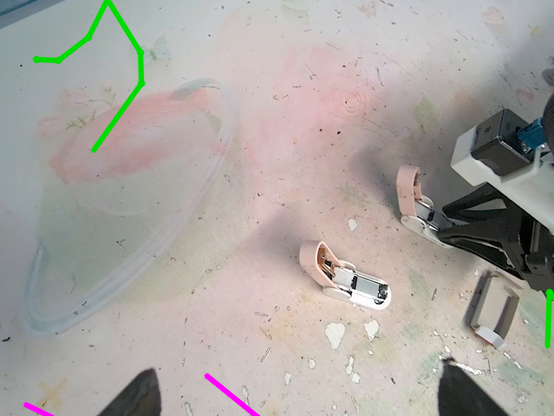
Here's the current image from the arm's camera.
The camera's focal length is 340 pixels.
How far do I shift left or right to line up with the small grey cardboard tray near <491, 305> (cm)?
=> right 19.8
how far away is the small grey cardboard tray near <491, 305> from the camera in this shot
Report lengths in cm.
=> 34.7
